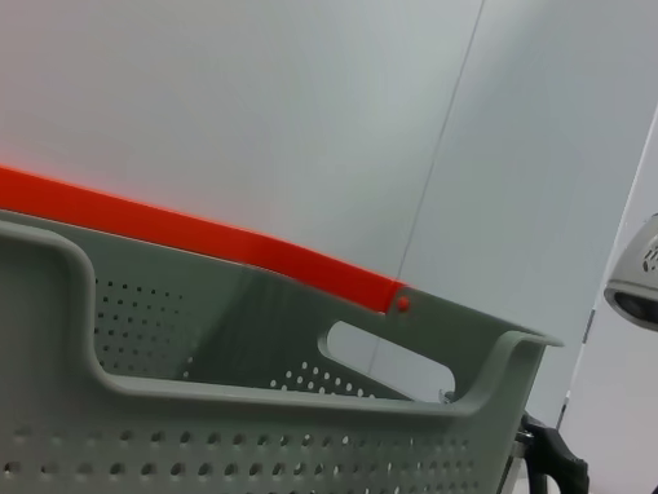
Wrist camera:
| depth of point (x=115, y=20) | 46.0 centimeters |
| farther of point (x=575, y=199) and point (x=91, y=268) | point (x=575, y=199) |
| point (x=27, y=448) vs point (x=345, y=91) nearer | point (x=27, y=448) |
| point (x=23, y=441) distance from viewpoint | 21.2 centimeters |
